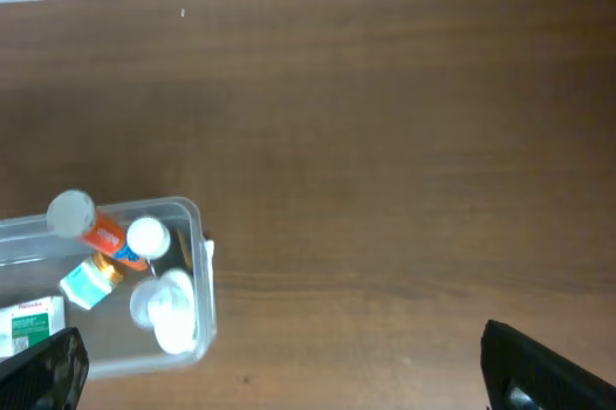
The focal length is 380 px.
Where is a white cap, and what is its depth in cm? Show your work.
Location: (148, 236)
Endpoints: (127, 237), (169, 237)
Size in the image = 169 − 127 = 42 px
Actual size ≈ 3.2 cm
Depth = focal length × actual size / size in the image = 380 × 3.2 / 42 = 29.0 cm
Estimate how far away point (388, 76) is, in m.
0.46
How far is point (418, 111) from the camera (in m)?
0.44
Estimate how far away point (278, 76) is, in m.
0.46
